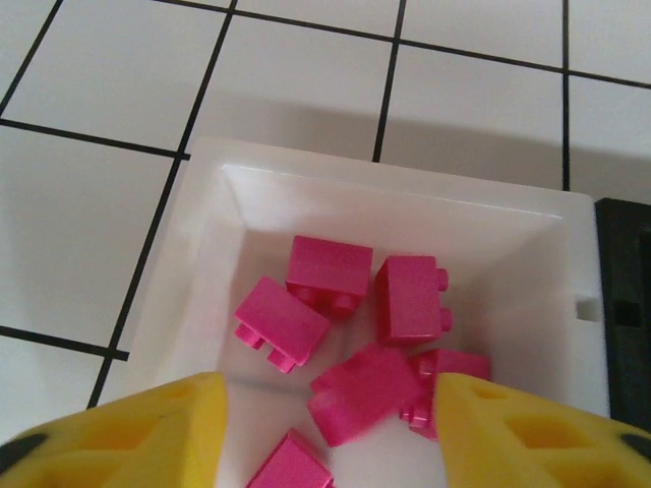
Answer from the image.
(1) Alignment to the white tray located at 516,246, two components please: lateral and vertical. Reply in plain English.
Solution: 6.2 centimetres to the right and 1.4 centimetres up to line up with the white tray.
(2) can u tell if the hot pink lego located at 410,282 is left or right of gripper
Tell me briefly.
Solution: right
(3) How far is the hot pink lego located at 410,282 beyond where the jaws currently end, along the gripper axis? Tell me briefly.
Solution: That'd be 6.3 centimetres.
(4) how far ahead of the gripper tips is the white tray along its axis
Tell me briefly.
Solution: 5.0 centimetres or so.
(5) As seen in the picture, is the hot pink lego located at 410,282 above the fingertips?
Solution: Yes.
